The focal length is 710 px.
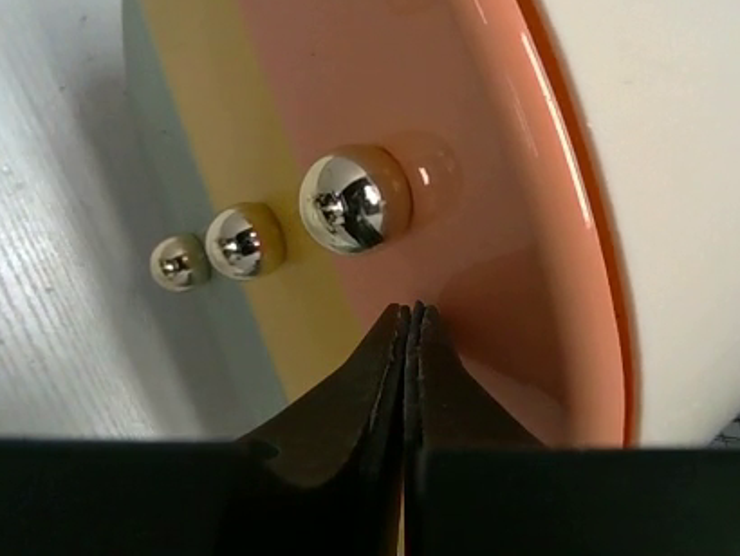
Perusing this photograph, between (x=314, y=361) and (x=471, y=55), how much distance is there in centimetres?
12.8

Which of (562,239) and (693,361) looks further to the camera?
(693,361)

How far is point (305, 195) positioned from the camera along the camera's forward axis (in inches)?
5.83

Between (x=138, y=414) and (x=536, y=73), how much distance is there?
0.864 feet

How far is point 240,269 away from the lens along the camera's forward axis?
0.210 m

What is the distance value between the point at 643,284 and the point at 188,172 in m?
0.196

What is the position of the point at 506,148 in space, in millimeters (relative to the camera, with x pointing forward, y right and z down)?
(122, 24, -23)

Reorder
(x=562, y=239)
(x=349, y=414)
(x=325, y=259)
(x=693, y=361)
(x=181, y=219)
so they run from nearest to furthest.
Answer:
1. (x=349, y=414)
2. (x=562, y=239)
3. (x=693, y=361)
4. (x=325, y=259)
5. (x=181, y=219)

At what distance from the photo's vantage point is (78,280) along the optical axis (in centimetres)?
31.8

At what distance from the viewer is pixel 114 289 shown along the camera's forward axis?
32.4 cm

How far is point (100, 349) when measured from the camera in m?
0.319

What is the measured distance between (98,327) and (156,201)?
0.062 metres

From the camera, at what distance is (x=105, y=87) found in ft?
1.084

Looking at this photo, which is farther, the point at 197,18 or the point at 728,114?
the point at 197,18

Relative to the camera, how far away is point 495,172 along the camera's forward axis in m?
0.126

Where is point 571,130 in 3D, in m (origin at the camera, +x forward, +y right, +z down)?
(0.117, 0.034, -0.025)

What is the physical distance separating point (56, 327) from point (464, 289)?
0.741 feet

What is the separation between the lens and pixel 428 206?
0.145 meters

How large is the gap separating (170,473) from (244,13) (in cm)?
17.0

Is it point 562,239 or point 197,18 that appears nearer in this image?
point 562,239

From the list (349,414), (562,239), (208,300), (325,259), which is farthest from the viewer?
(208,300)

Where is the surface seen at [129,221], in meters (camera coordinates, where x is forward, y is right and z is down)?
(0.329, -0.108, -0.026)

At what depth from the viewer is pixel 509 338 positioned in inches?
5.47
